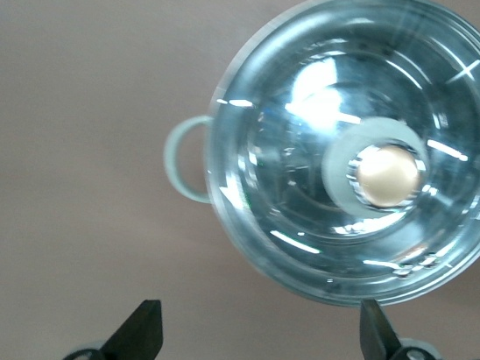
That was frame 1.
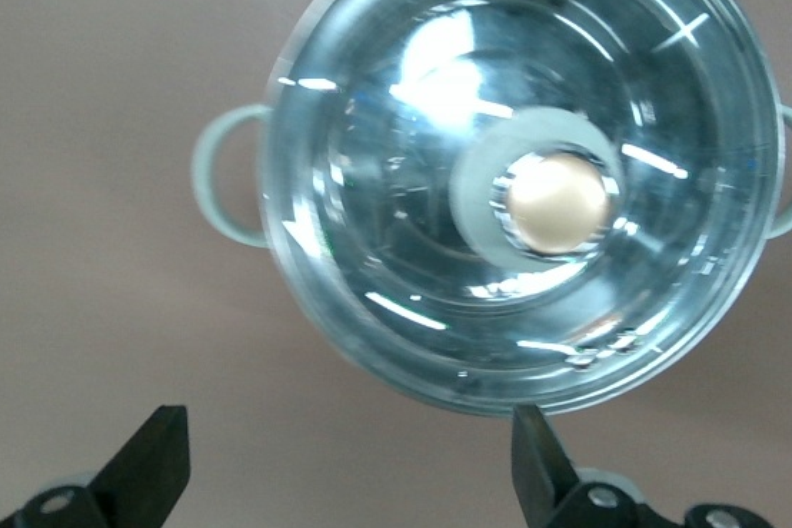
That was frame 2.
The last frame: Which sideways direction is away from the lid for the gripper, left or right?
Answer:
left
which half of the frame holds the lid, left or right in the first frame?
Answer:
right
